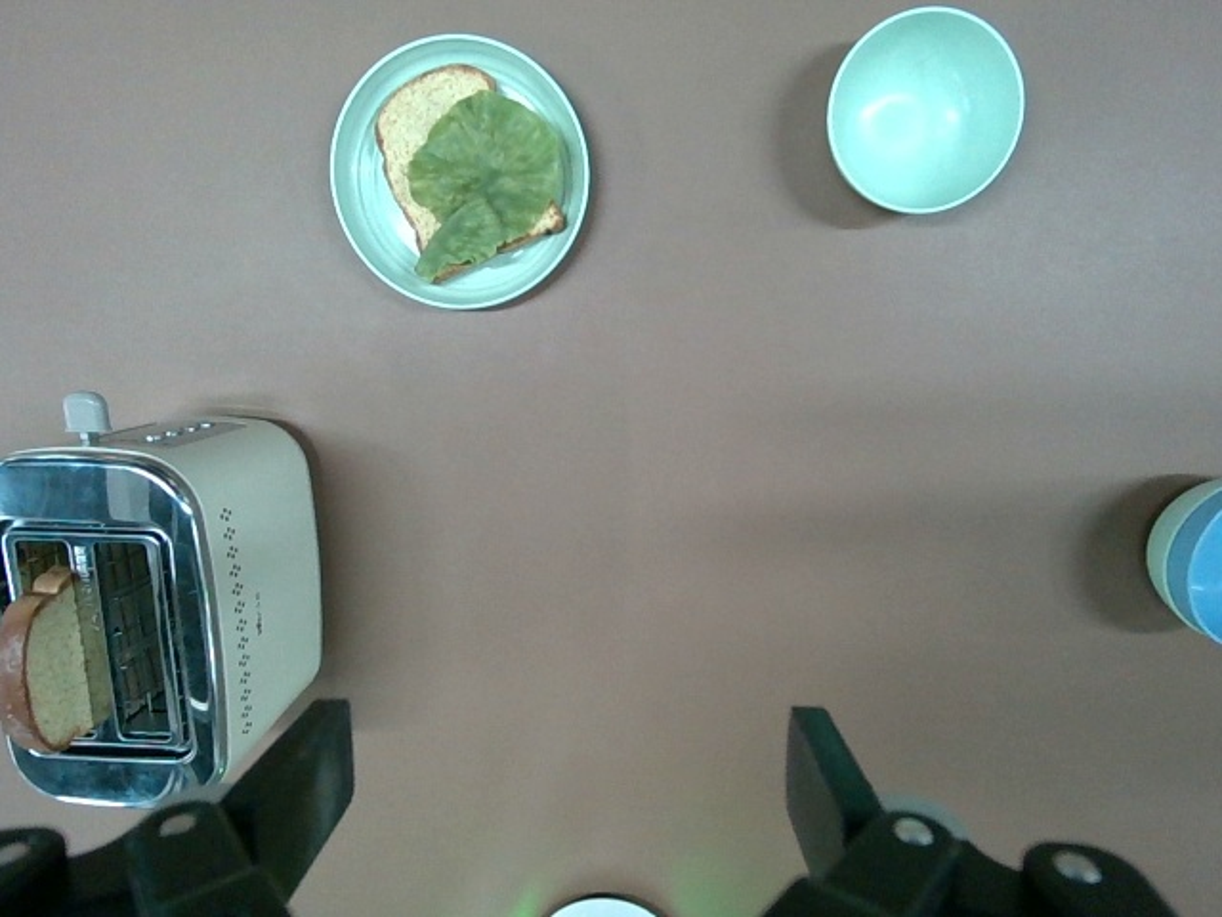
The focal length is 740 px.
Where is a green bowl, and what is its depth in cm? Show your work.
Location: (927, 100)
Opposite edges: (829, 110), (1022, 110)
Apparent size = 1022 − 829 = 193 px
Actual size ≈ 13.3 cm
Distance = focal length × actual size ÷ apparent size = 740 × 13.3 ÷ 193 = 51.0 cm
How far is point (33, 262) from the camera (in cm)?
61.0
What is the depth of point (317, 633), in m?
0.638
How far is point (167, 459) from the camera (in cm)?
47.2
